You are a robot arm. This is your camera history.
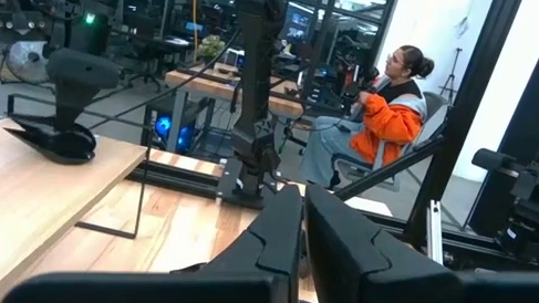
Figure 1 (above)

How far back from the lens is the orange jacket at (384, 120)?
2.05 meters.

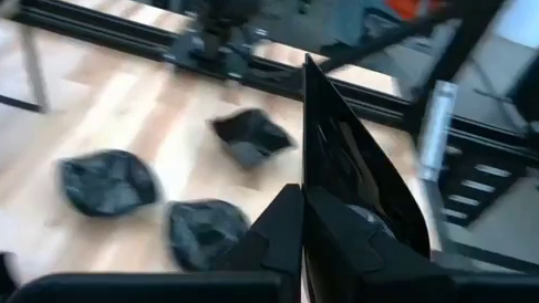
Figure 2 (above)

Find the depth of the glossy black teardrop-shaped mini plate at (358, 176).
0.12 meters.

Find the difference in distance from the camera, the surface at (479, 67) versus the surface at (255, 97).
2.42 meters.

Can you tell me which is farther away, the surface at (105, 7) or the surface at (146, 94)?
The surface at (105, 7).

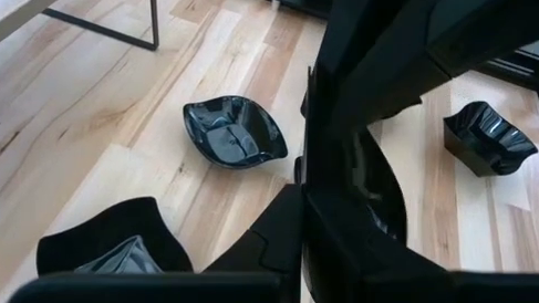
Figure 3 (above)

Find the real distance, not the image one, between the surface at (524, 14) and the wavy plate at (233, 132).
0.30 meters.

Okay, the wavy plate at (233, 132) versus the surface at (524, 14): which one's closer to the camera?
The surface at (524, 14).

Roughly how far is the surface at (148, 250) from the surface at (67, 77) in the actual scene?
0.22 meters.

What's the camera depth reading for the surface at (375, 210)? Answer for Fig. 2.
0.12 meters.

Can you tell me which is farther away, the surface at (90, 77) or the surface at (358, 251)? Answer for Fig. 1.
The surface at (90, 77).

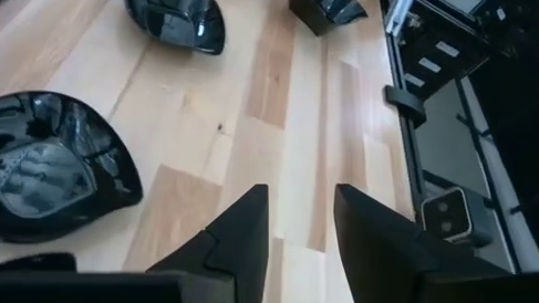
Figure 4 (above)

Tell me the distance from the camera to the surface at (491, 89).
2.41 meters.

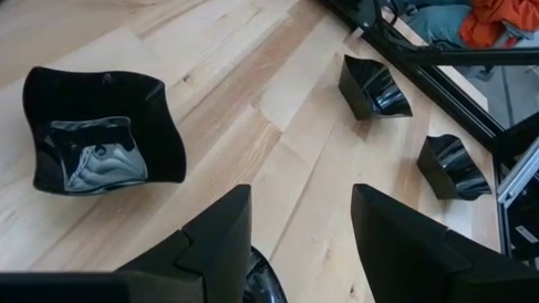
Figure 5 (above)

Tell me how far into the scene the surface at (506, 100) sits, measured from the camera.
3.29 meters.

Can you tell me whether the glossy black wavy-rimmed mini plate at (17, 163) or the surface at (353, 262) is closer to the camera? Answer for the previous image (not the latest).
The surface at (353, 262).

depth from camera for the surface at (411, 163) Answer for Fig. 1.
0.70 meters.

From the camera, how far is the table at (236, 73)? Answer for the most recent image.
0.37 meters.

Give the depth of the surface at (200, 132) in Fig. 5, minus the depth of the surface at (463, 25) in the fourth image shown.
-0.31 meters.

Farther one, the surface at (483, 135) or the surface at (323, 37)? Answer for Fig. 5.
The surface at (483, 135).

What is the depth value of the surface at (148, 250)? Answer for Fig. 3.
0.29 meters.

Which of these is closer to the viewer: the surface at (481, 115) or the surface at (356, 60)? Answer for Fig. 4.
The surface at (356, 60).

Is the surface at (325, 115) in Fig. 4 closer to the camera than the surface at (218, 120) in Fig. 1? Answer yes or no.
Yes.

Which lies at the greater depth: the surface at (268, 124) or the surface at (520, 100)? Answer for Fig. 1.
The surface at (520, 100).

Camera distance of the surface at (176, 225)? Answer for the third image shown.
0.31 meters.

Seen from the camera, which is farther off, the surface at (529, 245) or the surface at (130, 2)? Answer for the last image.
The surface at (529, 245).

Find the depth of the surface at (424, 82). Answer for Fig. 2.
0.56 meters.

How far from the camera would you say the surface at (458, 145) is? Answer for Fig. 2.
0.61 meters.

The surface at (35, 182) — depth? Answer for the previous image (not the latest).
0.18 meters.

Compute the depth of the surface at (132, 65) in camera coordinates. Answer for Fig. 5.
0.30 meters.

